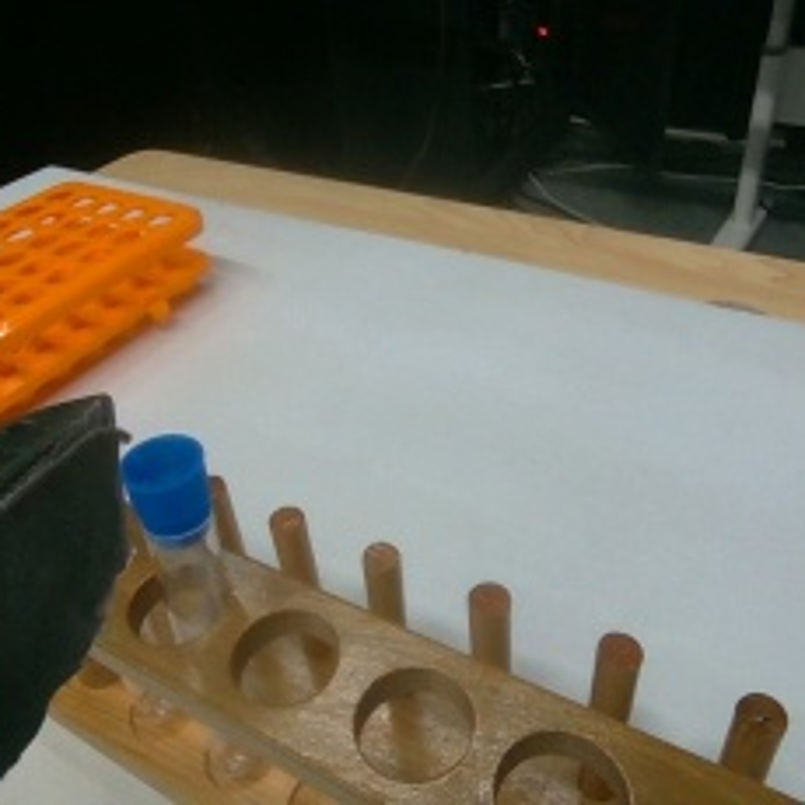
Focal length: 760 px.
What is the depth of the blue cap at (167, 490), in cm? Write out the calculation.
Real size ≈ 2.1 cm
Endpoints: (159, 439), (176, 543)
Size in the image = √((176 − 159)² + (543 − 439)²) = 105 px
Distance = focal length × real size ÷ size in the image = 760 × 2.1 ÷ 105 = 15.2 cm
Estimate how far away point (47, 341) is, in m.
0.37
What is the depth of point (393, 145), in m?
1.61
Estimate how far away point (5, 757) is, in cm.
6.6
